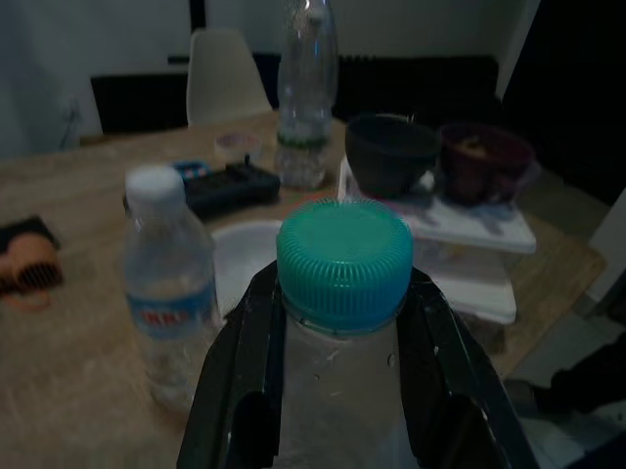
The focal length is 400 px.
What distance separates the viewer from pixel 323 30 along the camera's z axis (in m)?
0.498

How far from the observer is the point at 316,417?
95 mm

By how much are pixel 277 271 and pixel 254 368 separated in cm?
2.9

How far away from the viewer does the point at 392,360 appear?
86 millimetres

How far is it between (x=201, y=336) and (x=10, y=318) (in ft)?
0.765

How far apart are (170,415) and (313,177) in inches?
15.44

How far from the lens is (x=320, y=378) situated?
0.088m

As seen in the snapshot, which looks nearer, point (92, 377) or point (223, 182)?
point (92, 377)

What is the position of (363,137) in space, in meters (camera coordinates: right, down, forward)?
(0.048, -0.101, 0.425)

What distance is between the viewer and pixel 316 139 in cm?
57.3

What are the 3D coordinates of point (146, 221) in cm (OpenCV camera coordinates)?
(-9.4, -0.6, 21.6)

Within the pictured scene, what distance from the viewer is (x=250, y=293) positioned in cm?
8.4

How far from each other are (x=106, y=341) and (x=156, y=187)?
0.227m

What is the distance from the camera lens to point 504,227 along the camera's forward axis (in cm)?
40.6

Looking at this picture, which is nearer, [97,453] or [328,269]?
[328,269]

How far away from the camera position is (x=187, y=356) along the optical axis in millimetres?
280

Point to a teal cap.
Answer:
(344,259)

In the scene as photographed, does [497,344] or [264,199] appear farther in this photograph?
[264,199]
